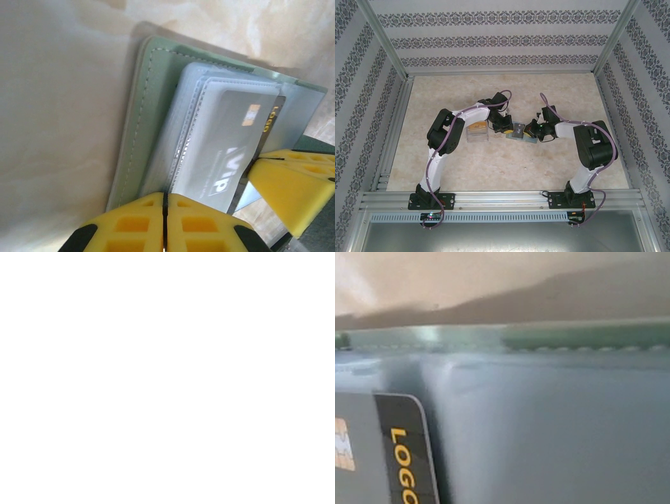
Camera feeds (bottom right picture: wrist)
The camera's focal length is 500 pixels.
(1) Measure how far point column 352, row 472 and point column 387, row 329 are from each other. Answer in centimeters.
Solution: 3.0cm.
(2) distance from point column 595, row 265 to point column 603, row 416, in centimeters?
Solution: 2.0cm.
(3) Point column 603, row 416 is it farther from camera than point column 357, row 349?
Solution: No.
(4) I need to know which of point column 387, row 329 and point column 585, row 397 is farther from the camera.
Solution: Point column 387, row 329.
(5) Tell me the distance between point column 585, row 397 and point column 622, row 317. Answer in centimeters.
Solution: 1.2cm.
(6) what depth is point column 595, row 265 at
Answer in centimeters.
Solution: 6.8cm.
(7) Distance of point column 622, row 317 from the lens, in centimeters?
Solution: 6.7cm.
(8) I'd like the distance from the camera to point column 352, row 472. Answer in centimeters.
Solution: 9.9cm.
